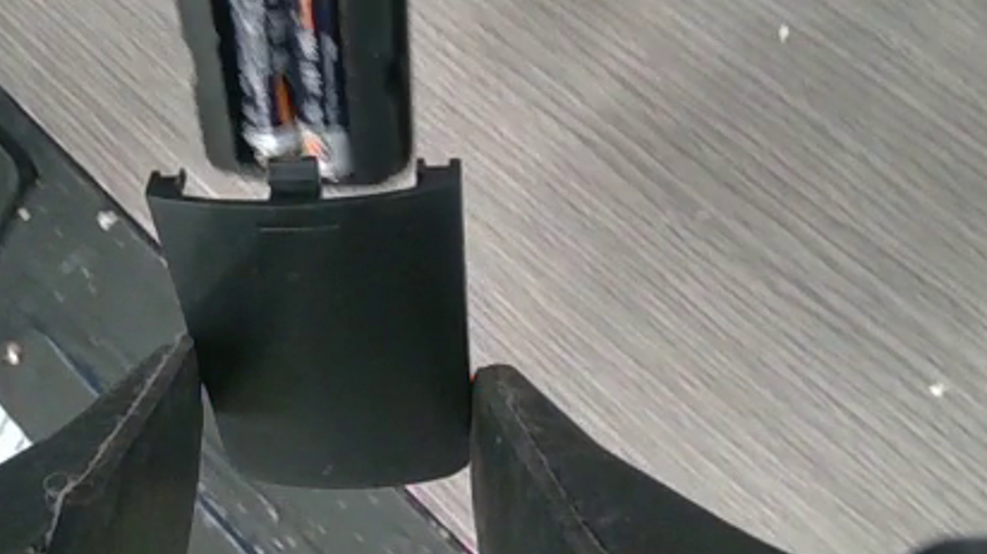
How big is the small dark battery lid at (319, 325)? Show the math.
Actual size ≈ 3.7 cm
Edge pixels: (189, 332), (467, 319)
Size in pixels = √((467 − 189)² + (332 − 319)²) = 278 px
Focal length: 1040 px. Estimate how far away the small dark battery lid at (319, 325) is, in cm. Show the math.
Distance = focal length × actual size / size in pixels = 1040 × 3.7 / 278 = 13.8 cm
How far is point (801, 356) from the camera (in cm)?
26.5
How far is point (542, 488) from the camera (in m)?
0.093
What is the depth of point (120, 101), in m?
0.357
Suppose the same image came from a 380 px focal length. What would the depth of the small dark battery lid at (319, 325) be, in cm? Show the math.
Distance = focal length × actual size / size in pixels = 380 × 3.7 / 278 = 5.1 cm
